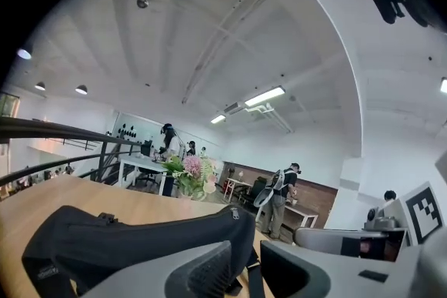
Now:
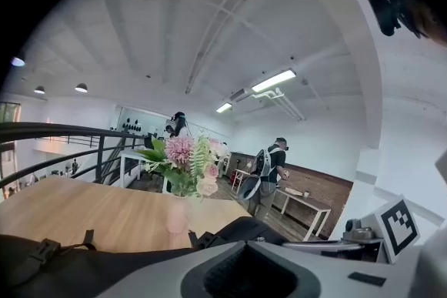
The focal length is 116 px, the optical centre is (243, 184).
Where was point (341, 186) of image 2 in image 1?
[326, 193]
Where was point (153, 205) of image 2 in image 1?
[160, 206]
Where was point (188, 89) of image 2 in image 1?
[185, 100]
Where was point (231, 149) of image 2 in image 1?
[224, 159]
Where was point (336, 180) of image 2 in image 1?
[322, 188]
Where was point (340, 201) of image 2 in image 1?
[326, 207]
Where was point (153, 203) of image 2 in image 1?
[160, 204]
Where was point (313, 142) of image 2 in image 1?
[300, 152]
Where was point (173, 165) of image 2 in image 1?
[189, 174]
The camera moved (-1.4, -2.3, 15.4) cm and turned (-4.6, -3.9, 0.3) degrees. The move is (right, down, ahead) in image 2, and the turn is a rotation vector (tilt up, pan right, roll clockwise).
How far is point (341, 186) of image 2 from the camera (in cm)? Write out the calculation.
Same point in image 1: (326, 193)
Lens distortion: too large to triangulate
Estimated depth ≈ 204.4 cm
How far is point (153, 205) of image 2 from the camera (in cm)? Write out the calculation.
Same point in image 1: (160, 206)
Lens distortion: too large to triangulate
Estimated depth ≈ 41.1 cm
